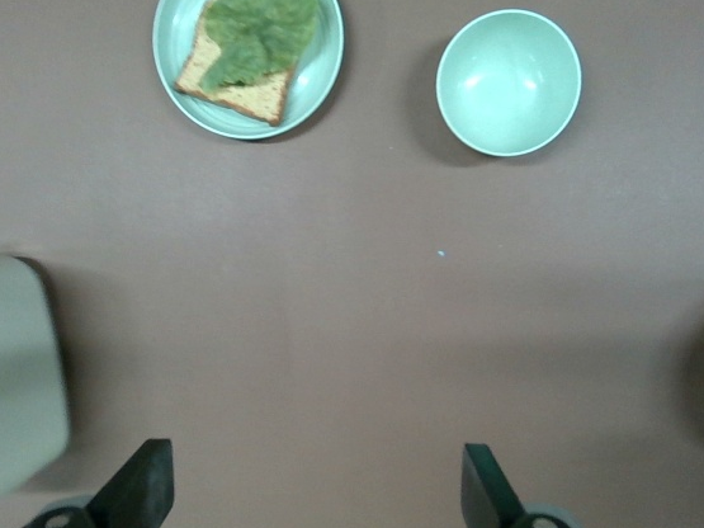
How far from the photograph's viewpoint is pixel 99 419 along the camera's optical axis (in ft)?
1.892

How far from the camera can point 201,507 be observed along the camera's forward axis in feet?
1.894

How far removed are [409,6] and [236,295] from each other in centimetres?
36.1

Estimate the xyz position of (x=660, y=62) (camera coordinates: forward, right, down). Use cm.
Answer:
(51.4, 31.8, -20.7)

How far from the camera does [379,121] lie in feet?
1.752

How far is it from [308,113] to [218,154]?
0.368 feet

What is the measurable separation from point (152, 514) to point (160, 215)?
468 mm

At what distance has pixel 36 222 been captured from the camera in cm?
56.4

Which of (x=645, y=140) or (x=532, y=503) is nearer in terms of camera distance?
(x=645, y=140)

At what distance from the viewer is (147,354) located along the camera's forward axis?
1.862 ft

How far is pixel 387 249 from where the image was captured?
54.3 centimetres

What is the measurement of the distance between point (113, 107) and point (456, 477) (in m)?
0.571

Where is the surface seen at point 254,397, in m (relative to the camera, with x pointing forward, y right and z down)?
(0.563, -0.113, 0.155)

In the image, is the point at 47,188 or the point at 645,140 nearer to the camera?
the point at 645,140

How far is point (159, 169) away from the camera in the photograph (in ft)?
1.810

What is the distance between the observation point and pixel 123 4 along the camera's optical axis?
0.541 meters

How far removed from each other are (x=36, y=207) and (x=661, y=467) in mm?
772

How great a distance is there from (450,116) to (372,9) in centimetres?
14.7

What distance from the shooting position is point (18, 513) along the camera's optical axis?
0.591 meters

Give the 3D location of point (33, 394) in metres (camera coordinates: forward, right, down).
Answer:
(0.510, -0.338, 0.138)
